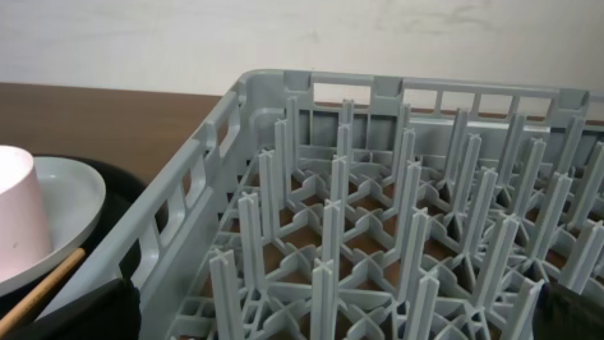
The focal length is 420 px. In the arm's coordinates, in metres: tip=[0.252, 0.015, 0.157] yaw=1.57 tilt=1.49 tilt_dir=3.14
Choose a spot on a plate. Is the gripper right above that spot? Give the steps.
Plate: at (73, 184)
Where the gripper would land: below the picture
Offset right in the picture ~ -0.251 m
Offset up in the picture ~ 0.263 m
Picture right, in the arm's axes = (cos(yaw), sin(yaw)) = (cos(1.57), sin(1.57)) = (0.001, 1.000)
Picture up, in the arm's axes = (-sin(yaw), cos(yaw)) = (-1.000, 0.001)
Move = offset right * picture right + offset up * picture up = -0.251 * (0.001, 1.000) + 0.263 * (-1.000, 0.001) = (-0.263, -0.251) m
Goal = tip + move = (0.252, 0.015) + (-0.263, -0.251) = (-0.011, -0.236) m
Length of the move = sqrt((-0.263)**2 + (-0.251)**2) = 0.364 m
Lined up (within 0.02 m)? 0.364 >= 0.02, so no
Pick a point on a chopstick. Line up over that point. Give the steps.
Chopstick: at (24, 306)
Where the gripper would land: below the picture
Offset right in the picture ~ -0.204 m
Offset up in the picture ~ 0.121 m
Picture right, in the arm's axes = (cos(yaw), sin(yaw)) = (cos(1.57), sin(1.57)) = (0.001, 1.000)
Picture up, in the arm's axes = (-sin(yaw), cos(yaw)) = (-1.000, 0.001)
Move = offset right * picture right + offset up * picture up = -0.204 * (0.001, 1.000) + 0.121 * (-1.000, 0.001) = (-0.121, -0.204) m
Goal = tip + move = (0.252, 0.015) + (-0.121, -0.204) = (0.131, -0.189) m
Length of the move = sqrt((-0.121)**2 + (-0.204)**2) = 0.237 m
Lined up before the move (within 0.02 m)? 0.237 >= 0.02, so no
